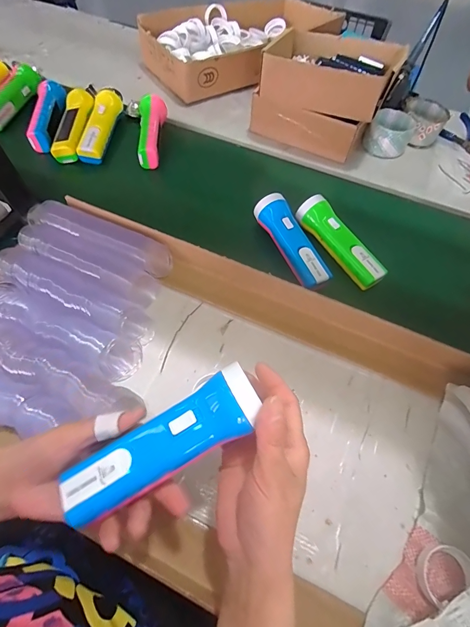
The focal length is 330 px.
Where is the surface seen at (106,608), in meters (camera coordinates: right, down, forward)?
(-0.107, 0.246, 0.274)

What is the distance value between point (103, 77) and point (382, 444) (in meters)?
1.020

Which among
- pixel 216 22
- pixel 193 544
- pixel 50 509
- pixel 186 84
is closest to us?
pixel 50 509

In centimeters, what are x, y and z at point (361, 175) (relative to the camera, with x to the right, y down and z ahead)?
(23.0, -25.2, 60.0)

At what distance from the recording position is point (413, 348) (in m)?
0.410

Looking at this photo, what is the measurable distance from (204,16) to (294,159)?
0.429 metres

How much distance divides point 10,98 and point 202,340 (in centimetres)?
62.7

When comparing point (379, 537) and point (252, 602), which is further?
point (379, 537)

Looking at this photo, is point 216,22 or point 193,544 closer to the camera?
point 193,544

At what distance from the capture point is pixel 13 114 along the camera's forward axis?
0.643 m

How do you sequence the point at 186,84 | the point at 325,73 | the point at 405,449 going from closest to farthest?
the point at 405,449, the point at 325,73, the point at 186,84

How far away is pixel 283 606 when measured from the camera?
0.222m

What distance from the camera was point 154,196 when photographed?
2.258ft

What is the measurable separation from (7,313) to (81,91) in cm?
48.1

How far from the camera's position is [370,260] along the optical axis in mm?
473

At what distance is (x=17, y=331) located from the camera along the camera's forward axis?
15.57 inches

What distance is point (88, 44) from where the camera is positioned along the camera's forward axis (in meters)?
0.844

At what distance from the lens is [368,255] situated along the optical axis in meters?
0.476

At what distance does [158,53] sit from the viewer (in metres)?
0.669

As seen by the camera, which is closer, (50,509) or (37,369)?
(50,509)

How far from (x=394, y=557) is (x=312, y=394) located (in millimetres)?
174

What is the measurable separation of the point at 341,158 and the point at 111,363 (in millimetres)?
537

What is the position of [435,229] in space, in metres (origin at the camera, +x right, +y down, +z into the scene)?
(0.337, -0.141, 0.550)
